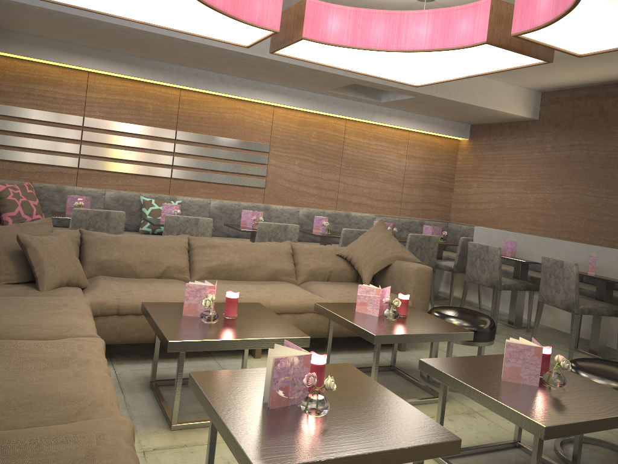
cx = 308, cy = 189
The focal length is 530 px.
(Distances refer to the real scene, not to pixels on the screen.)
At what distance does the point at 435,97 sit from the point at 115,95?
10.7 feet

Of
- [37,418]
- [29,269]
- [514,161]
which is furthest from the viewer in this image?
[514,161]

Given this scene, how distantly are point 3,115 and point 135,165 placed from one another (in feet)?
4.09

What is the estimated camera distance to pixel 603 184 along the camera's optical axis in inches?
213

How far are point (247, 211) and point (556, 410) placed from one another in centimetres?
358

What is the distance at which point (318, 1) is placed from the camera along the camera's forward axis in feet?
9.55

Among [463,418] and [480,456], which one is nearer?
[480,456]

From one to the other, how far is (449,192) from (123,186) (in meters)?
4.27

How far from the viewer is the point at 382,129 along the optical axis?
22.3 ft

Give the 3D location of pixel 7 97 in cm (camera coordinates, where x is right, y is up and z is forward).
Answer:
(-278, 85, 492)

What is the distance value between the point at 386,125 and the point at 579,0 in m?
4.83

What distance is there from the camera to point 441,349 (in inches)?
158

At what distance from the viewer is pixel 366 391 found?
1882 mm

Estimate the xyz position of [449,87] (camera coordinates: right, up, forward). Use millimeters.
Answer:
(1471, 1069, 5595)

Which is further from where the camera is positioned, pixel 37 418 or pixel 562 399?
pixel 562 399

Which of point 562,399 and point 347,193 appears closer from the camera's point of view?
point 562,399

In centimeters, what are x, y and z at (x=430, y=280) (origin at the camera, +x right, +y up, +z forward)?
(89, -66, 389)

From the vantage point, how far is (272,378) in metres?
1.66

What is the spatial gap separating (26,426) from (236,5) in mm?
2021

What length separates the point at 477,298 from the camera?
20.1ft

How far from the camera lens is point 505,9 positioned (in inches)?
103

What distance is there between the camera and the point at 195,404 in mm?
2575

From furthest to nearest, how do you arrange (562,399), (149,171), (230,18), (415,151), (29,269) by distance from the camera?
(415,151) > (149,171) > (29,269) > (230,18) > (562,399)
